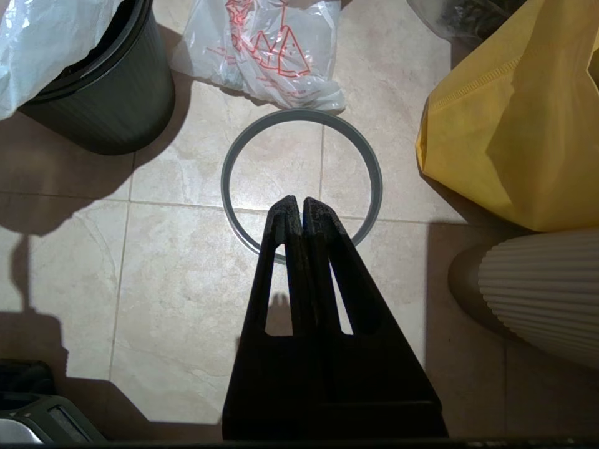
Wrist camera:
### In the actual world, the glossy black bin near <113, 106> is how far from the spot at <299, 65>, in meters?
0.278 metres

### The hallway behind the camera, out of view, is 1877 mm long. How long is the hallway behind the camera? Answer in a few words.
1877 mm

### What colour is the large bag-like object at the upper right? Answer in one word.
Yellow

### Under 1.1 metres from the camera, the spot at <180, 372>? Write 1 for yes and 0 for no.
1

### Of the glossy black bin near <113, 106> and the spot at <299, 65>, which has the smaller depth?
The glossy black bin near <113, 106>

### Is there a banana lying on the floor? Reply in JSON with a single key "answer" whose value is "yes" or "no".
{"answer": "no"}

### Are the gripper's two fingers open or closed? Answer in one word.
Closed

